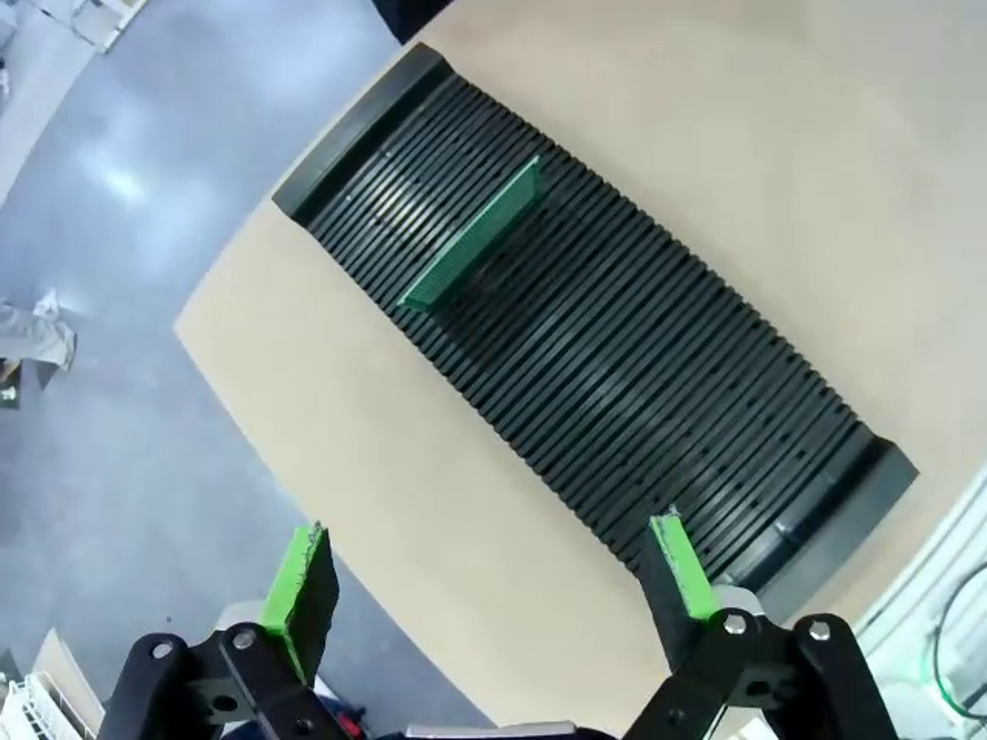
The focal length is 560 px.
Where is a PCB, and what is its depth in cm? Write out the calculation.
Position in the image: (471, 235)
Opposite edges: (410, 309), (538, 171)
Size in pixels = sqrt((538 - 410)**2 + (309 - 171)**2) = 188 px
Real size ~ 12.2 cm
Distance = focal length * real size / size in pixels = 560 * 12.2 / 188 = 36.3 cm
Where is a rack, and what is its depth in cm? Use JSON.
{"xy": [648, 387], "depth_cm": 35.0}
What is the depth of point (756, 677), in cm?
8.4
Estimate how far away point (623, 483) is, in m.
0.35
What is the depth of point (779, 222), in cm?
35.7
